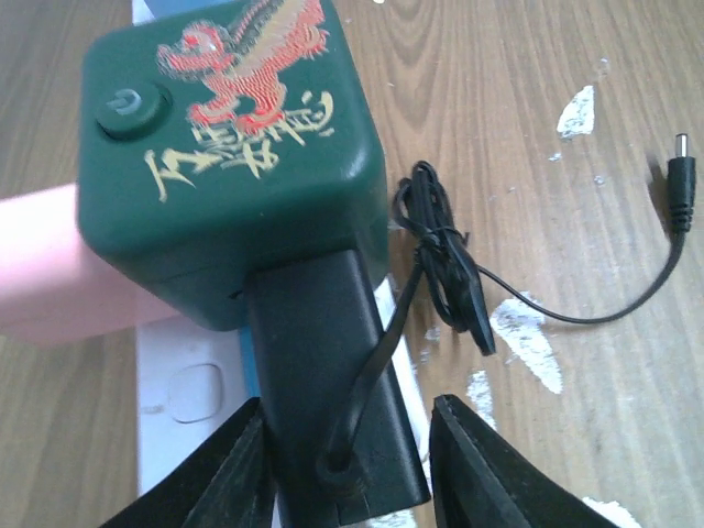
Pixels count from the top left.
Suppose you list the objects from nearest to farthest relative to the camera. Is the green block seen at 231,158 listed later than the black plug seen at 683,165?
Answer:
no
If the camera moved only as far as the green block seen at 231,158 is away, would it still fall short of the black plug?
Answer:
yes
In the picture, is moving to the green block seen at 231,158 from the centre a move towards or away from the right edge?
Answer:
away from
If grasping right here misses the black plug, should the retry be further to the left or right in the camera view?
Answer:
right
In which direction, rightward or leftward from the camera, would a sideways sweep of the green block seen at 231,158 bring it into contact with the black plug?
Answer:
rightward
